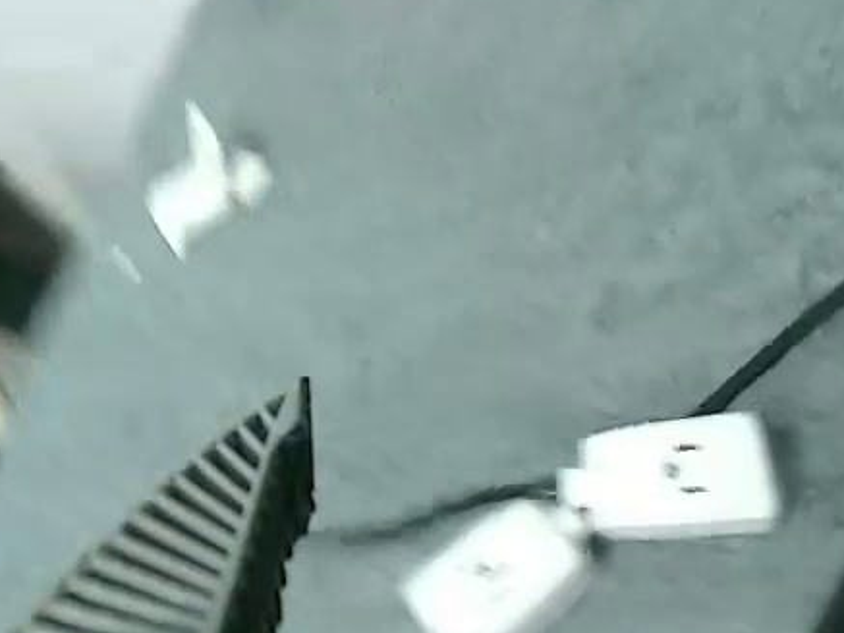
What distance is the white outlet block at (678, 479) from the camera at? 23.7 cm
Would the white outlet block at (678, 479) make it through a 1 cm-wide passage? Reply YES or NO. NO
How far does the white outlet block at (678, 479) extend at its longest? 5.9 cm
